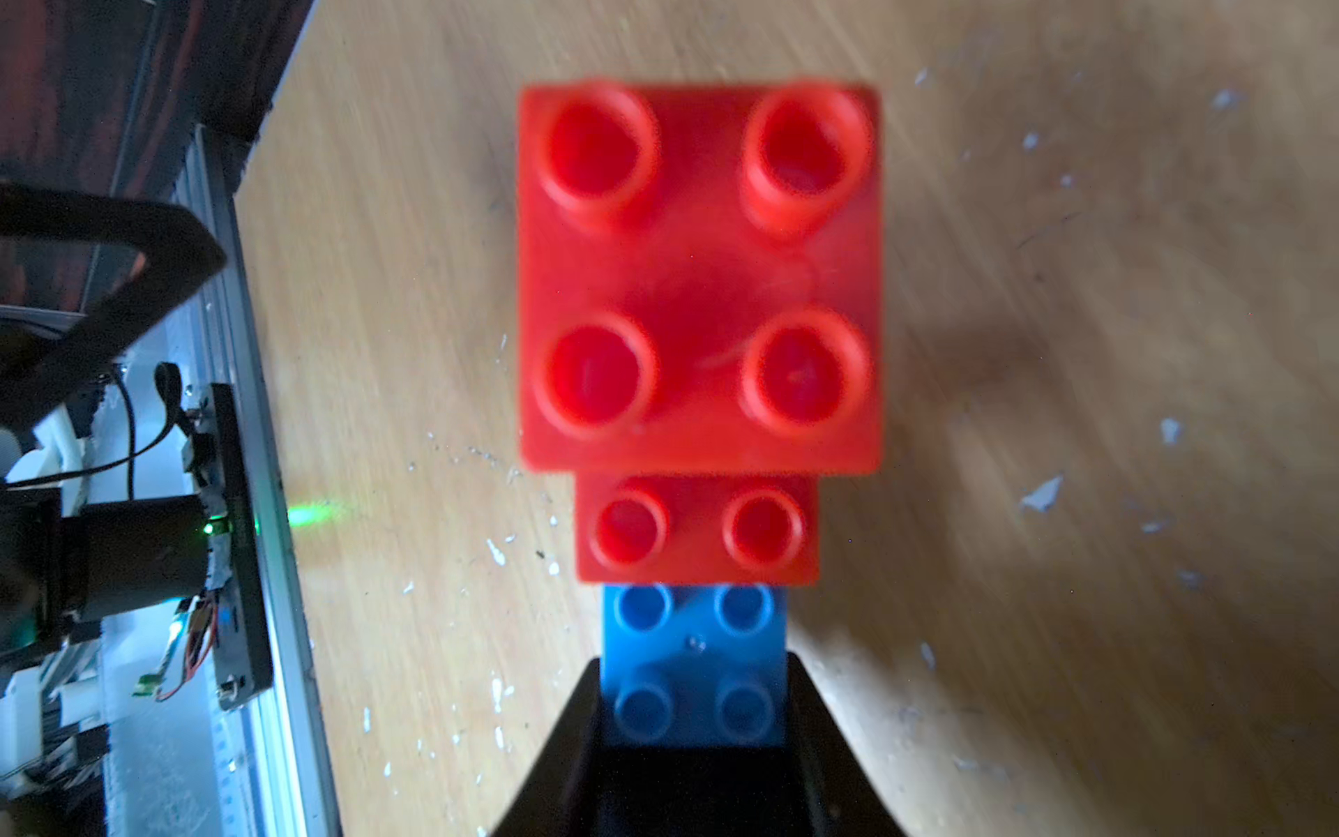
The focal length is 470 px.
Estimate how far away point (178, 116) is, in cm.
38.4
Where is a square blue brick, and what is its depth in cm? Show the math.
Location: (694, 643)
Endpoints: (601, 666), (786, 666)
Apparent size = 786 - 601 = 185 px
True size: about 2.9 cm
Distance from the camera = focal length * true size / apparent size = 470 * 2.9 / 185 = 7.4 cm
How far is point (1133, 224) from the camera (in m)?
0.08
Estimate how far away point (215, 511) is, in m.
0.30
